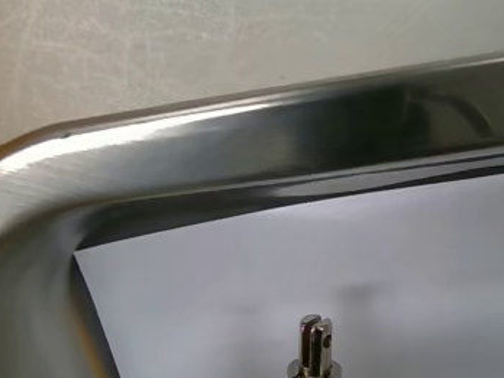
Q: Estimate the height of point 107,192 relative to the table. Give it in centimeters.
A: 3.0 cm
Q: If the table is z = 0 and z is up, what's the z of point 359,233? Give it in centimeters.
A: 0.0 cm
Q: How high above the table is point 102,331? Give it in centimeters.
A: 0.0 cm
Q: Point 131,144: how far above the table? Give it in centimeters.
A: 3.0 cm
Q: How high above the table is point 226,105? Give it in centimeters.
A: 3.0 cm
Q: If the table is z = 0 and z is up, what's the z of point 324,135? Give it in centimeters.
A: 3.1 cm
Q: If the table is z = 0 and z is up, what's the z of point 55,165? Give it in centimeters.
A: 3.0 cm
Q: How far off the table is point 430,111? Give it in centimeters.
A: 3.1 cm
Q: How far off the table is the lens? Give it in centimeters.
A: 10.9 cm
